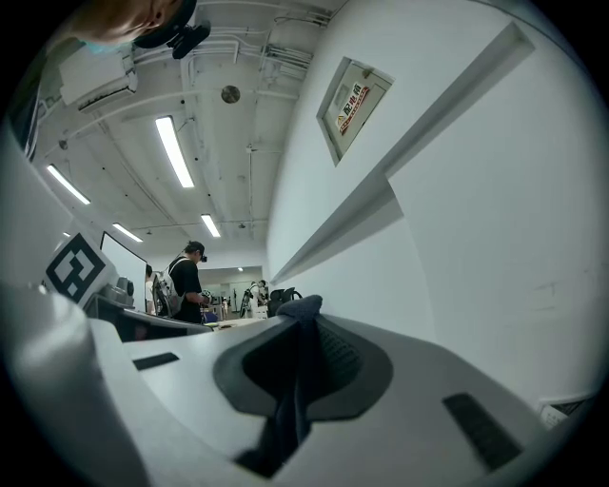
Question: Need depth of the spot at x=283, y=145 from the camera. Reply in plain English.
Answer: Estimated at 1.81 meters.

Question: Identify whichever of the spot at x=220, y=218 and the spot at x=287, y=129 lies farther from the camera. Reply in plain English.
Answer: The spot at x=220, y=218 is further.

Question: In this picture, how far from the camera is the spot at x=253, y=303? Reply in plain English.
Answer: About 3.47 meters from the camera.

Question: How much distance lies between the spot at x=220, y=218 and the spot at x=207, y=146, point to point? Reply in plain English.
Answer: Approximately 2.19 meters.

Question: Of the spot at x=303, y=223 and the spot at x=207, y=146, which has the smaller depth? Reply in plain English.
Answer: The spot at x=303, y=223, by the look of it.

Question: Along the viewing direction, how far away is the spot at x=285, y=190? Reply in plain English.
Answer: Estimated at 1.71 meters.

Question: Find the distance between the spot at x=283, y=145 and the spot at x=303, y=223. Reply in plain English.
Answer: The distance is about 1.43 meters.

